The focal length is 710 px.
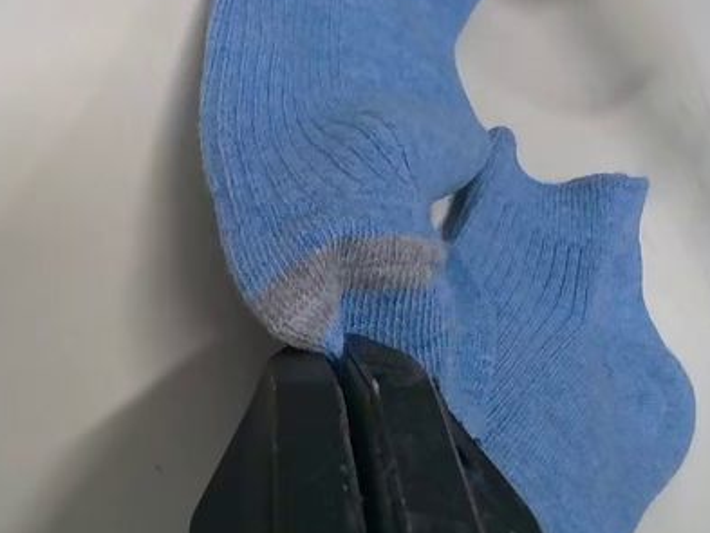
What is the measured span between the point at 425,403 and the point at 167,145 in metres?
0.066

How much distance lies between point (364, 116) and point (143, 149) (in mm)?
41

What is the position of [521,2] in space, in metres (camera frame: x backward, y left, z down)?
(-0.270, -0.059, -0.095)

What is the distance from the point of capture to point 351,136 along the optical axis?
124 mm

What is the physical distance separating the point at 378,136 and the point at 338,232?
28mm

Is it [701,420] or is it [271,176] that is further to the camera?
[701,420]

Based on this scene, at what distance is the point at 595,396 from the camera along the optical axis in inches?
6.44

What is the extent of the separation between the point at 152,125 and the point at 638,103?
9.89 inches

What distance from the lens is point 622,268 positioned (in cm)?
19.9

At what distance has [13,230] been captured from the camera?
0.312 feet

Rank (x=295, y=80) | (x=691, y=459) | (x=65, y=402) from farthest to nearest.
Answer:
(x=691, y=459) > (x=295, y=80) > (x=65, y=402)

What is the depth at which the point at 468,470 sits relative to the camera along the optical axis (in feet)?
0.226

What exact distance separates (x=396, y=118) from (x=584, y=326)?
0.222ft

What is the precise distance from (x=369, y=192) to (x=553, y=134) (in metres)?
0.143

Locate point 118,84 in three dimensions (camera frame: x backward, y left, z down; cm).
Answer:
(-11.8, 4.0, -3.1)

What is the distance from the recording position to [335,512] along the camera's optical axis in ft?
0.198

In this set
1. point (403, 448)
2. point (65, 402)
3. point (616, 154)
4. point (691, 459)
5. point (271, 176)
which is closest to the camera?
point (403, 448)

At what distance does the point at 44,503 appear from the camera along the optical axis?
0.269 feet

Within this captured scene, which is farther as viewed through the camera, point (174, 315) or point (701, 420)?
point (701, 420)

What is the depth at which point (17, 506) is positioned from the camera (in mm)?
80

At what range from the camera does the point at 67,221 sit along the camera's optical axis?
3.97 inches

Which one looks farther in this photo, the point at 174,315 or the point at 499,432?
the point at 499,432

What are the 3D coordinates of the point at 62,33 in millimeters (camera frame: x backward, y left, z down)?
(-116, 49, -39)
